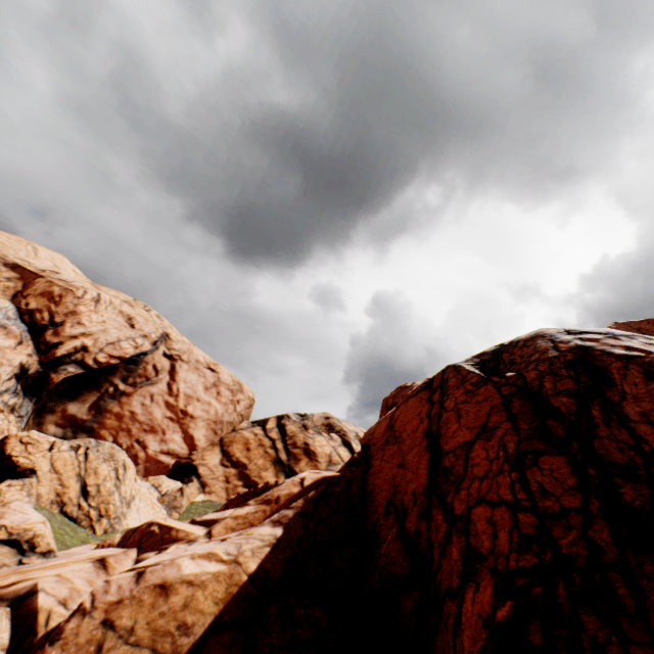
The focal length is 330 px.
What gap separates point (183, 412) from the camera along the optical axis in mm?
37594

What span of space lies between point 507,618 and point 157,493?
96.1 ft

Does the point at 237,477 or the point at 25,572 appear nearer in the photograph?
the point at 25,572

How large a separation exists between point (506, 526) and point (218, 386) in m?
38.6

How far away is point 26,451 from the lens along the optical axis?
2091 cm

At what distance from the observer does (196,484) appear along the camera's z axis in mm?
32375

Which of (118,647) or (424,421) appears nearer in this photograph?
(118,647)

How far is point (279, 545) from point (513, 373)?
10596 millimetres

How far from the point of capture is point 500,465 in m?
9.61

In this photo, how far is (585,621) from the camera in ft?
22.0

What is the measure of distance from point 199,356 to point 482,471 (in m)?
38.4

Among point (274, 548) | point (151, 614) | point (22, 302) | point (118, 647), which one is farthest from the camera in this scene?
point (22, 302)

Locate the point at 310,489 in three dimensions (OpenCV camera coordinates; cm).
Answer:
(-91, 875, 1756)

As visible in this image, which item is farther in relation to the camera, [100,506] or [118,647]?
[100,506]

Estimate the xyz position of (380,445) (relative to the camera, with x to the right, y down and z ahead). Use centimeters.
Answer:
(256, 563, 1559)

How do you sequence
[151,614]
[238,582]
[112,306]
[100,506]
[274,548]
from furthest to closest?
[112,306] → [100,506] → [274,548] → [238,582] → [151,614]

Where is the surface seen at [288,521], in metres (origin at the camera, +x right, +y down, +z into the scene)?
(-1.56, 7.91, 13.28)

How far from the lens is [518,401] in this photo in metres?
11.4

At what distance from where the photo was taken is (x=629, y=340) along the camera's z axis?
12.1 metres

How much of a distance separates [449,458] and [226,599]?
824 cm

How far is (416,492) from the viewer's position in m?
12.0

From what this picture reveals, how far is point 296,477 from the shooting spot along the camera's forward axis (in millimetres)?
18812

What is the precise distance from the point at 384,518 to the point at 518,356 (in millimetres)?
8614
